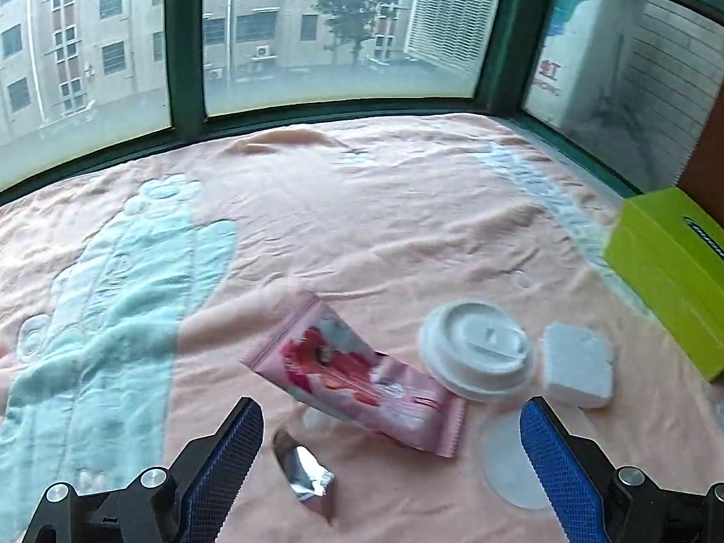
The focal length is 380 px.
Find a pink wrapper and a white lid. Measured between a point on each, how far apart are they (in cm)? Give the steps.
Pink wrapper: pixel (313, 356), depth ~ 22.0 cm
White lid: pixel (472, 345), depth ~ 26.0 cm
Offset in the image plane ~ 10.4 cm
Depth offset = 26.0 - 22.0 = 4.0 cm
Straight-line distance = sqrt(offset in the image plane**2 + depth offset**2) = sqrt(10.4**2 + 4.0**2) = 11.1 cm
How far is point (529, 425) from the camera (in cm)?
10.8
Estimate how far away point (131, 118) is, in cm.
41.9
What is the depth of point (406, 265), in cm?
34.0
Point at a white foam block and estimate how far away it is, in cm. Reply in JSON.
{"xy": [577, 354], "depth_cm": 26.0}
